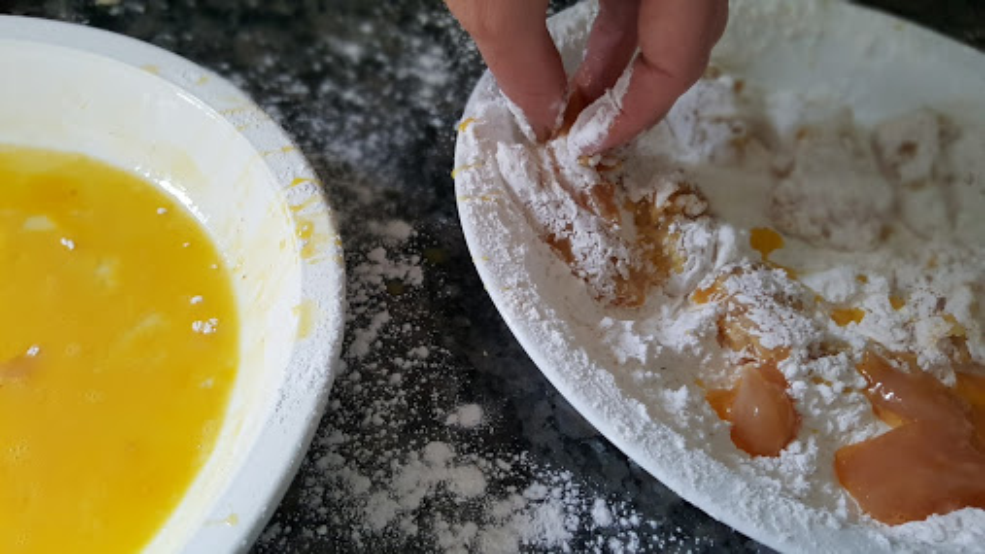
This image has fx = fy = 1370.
the spot at (422,448) distance from lens (mm)	537
dist the spot at (422,448) to the orange-tinted chicken piece seen at (758,411) (mm)	130
camera-to-orange-tinted chicken piece seen at (758,411) distance (mm)	517
point-to-point distance the spot at (937,389)–the spot at (30,269) (mm)	370
the spot at (265,461) depth value (mm)	475
camera range to the spot at (937,389) (mm)	533
the spot at (30,269) camera depth (mm)	568
